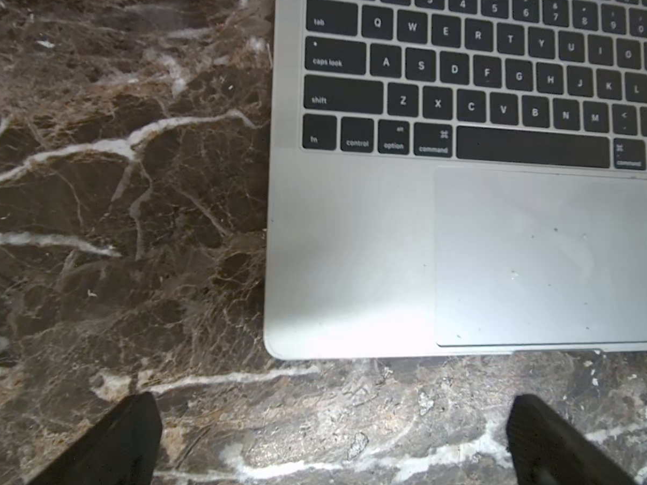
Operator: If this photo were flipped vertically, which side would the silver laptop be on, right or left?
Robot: right
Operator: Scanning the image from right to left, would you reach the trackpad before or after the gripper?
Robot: before
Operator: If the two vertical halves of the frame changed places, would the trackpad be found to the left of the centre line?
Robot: yes
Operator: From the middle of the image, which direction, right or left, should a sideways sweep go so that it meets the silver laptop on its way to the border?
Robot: right
